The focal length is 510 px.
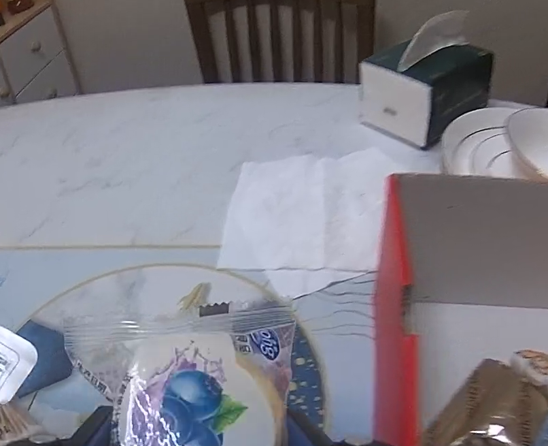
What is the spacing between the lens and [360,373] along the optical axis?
31.1cm

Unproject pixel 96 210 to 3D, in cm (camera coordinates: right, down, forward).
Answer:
(-16.7, -1.4, 46.1)

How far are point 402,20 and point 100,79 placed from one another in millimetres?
817

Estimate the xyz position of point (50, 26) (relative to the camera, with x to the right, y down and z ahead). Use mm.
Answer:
(-551, -527, 1154)

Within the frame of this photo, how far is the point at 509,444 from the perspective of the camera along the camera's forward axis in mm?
221

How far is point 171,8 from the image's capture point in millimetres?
1182

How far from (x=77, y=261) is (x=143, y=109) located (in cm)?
26.5

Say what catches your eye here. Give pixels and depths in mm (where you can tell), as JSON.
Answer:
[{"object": "dark-green tissue box", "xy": [425, 97], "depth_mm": 461}, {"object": "brown crinkled packet", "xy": [479, 414], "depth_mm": 242}, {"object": "red cardboard box", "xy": [392, 353]}, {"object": "wooden slat-back chair", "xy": [279, 26], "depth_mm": 1180}, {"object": "flat creased white paper sheet", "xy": [302, 216], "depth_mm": 425}]

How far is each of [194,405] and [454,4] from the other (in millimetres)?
1239

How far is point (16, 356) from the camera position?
0.650 feet

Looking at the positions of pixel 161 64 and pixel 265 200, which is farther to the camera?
pixel 161 64

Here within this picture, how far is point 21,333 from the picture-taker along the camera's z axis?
350 mm

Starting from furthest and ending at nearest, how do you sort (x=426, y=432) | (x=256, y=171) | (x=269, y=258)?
(x=256, y=171), (x=269, y=258), (x=426, y=432)

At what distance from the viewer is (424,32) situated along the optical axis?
47.0 centimetres

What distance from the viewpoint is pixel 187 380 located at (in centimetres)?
12.7

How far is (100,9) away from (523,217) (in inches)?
47.44

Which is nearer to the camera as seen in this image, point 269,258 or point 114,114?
point 269,258

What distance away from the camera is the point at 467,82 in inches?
19.68
